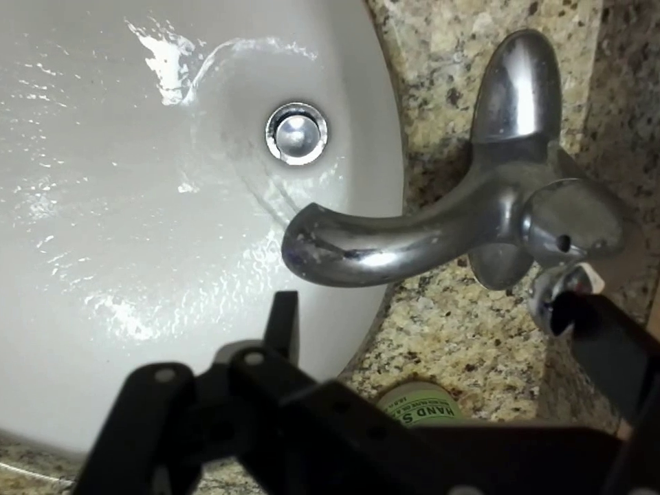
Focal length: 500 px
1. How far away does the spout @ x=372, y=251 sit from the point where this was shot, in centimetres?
22.8 cm
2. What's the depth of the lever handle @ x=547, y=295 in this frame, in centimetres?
15.7 cm
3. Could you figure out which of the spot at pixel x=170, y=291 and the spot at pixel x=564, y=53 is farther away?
the spot at pixel x=170, y=291
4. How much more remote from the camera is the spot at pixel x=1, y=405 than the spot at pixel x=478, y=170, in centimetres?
10.7 cm
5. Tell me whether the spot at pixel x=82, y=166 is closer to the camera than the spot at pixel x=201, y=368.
yes
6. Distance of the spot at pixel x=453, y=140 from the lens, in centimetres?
29.0 cm
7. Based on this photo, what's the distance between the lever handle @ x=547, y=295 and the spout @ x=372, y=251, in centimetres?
8.8 cm
